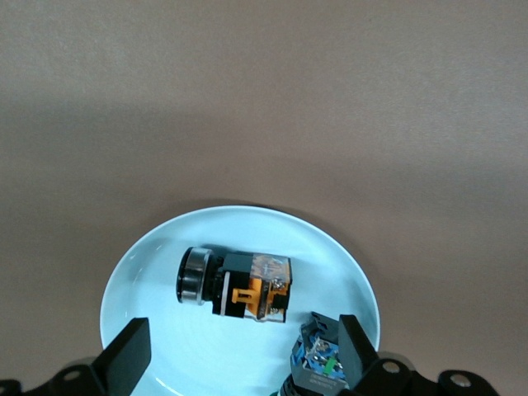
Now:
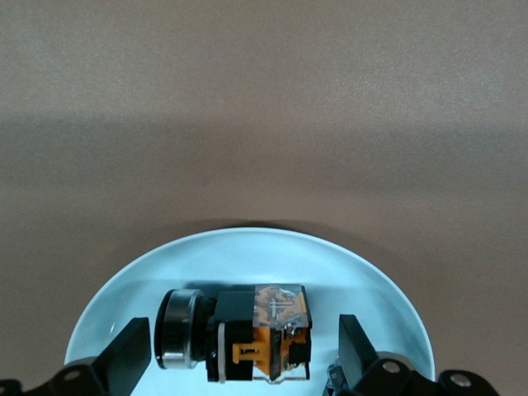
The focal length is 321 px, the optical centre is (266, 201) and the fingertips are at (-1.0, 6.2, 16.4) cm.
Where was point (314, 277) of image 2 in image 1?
[299, 253]
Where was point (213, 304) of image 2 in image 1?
[221, 260]
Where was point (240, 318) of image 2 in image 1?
[241, 270]
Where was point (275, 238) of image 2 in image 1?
[273, 218]
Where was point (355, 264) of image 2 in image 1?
[332, 247]
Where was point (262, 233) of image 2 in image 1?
[264, 213]
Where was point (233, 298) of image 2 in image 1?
[237, 259]
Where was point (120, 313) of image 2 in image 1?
[148, 261]
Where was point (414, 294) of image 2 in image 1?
[374, 277]
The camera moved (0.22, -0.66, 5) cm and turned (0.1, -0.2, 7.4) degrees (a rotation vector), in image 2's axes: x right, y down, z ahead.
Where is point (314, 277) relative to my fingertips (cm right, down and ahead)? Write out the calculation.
Match in image 1: (299, 253)
Lens distortion: small
With the camera's turn undone = (299, 253) rotated by (-0.1, 0.2, -7.4) degrees = (307, 249)
Shift in y = 249 - 277 = -28 px
Pixels from centre = 249 - 201 = 48 px
Depth = (focal length * move down - pixels from centre * move ahead) / shift = (321 * (-0.66) - 48 * 5) / (-28) = (-211.86 - 240) / (-28) = -451.86 / (-28) = 16.1 cm
Right of the camera = (x - centre x) * depth / focal length = (314 - 266) * 16.1 / 321 = 2.4 cm
Down from the camera = (y - centre y) * depth / focal length = (277 - 201) * 16.1 / 321 = 3.8 cm
Offset = (right, down, depth) - fingertips = (2.4, 3.8, 16.1) - (-1.0, 6.2, 16.4) = (3.4, -2.4, -0.3) cm
If I closed now, would that point be between the fingertips? no
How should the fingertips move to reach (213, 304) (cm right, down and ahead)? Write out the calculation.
Match in image 1: (221, 260)
Lens distortion: small
With the camera's turn undone = (221, 260) rotated by (-0.1, 0.2, -7.4) degrees = (230, 266)
Shift in y = 266 - 304 = -38 px
Pixels from centre = 266 - 201 = 65 px
Depth = (focal length * move down - pixels from centre * move ahead) / shift = (321 * (-0.66) - 65 * 5) / (-38) = (-211.86 - 325) / (-38) = -536.86 / (-38) = 14.1 cm
Right of the camera = (x - centre x) * depth / focal length = (213 - 266) * 14.1 / 321 = -2.3 cm
Down from the camera = (y - centre y) * depth / focal length = (304 - 201) * 14.1 / 321 = 4.5 cm
Offset = (right, down, depth) - fingertips = (-2.3, 4.5, 14.1) - (-1.0, 6.2, 16.4) = (-1.3, -1.7, -2.3) cm
If I closed now, would that point be between the fingertips? no
